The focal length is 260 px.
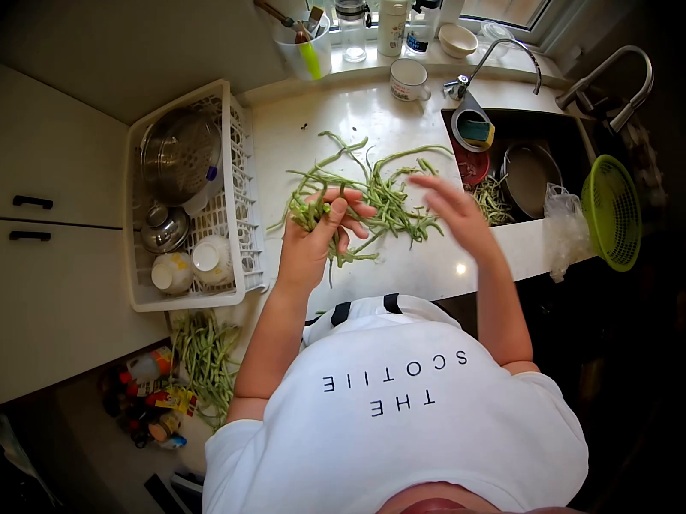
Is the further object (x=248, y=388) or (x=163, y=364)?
(x=163, y=364)

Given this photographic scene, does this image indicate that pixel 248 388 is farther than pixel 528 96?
No

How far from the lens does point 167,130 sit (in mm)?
525

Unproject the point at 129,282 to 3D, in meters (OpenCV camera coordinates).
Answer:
(-0.536, 0.069, 0.499)

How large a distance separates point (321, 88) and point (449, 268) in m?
0.553

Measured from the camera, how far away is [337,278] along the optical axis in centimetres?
60.1

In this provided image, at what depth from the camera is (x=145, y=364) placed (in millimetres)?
515

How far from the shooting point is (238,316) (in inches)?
24.55

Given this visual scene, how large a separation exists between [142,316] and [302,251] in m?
0.639

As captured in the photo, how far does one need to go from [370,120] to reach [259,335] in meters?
0.558

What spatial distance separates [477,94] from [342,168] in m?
0.457

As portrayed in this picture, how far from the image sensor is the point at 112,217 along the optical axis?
487 millimetres

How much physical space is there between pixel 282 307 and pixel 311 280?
2.03 inches

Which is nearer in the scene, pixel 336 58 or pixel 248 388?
pixel 248 388

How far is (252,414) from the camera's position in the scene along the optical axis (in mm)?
306

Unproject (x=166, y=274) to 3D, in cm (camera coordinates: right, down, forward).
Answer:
(-41.1, 4.3, 51.3)

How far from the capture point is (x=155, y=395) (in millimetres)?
586

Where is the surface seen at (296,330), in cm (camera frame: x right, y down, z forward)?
(-5.9, 9.4, 32.0)

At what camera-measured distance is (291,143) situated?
60.5 cm

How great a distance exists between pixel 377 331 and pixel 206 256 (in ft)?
1.234

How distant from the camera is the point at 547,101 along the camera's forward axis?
55.1cm
